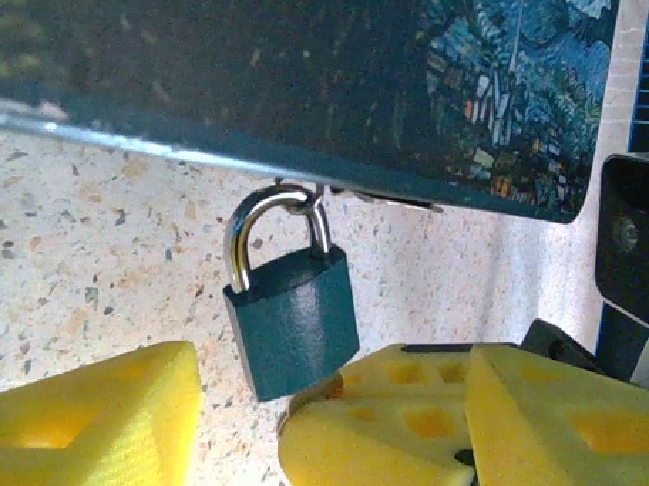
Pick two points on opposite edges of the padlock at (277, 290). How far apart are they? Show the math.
True size: about 2.3 cm
Edges: (226, 304), (347, 272)
Size in pixels = sqrt((347 - 226)^2 + (304 - 272)^2) = 125 px
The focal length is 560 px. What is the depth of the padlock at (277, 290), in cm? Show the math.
Distance from the camera = focal length * true size / size in pixels = 560 * 2.3 / 125 = 10.3 cm
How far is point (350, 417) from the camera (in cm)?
11.6
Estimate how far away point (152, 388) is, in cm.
7.3
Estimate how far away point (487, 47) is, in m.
0.084
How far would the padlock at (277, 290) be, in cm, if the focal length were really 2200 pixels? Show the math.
Distance from the camera = focal length * true size / size in pixels = 2200 * 2.3 / 125 = 40.5 cm
